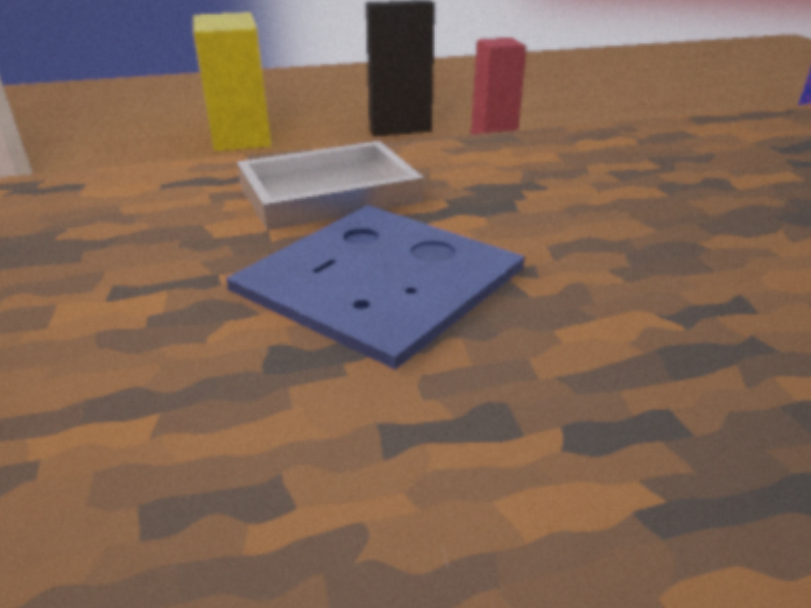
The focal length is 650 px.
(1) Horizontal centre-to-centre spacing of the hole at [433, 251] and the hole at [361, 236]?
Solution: 6.1 centimeters
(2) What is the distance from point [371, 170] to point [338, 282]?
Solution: 21.3 centimeters
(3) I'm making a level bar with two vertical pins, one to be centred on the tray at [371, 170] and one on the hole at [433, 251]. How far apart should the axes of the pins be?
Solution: 15.9 centimeters
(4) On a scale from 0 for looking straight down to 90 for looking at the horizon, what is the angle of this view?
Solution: 58°
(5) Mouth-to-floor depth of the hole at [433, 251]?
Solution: 0.3 centimeters
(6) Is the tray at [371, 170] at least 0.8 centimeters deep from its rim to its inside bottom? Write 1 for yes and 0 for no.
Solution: 1
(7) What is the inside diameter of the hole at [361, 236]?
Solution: 2.8 centimeters
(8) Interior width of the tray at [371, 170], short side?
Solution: 8.6 centimeters
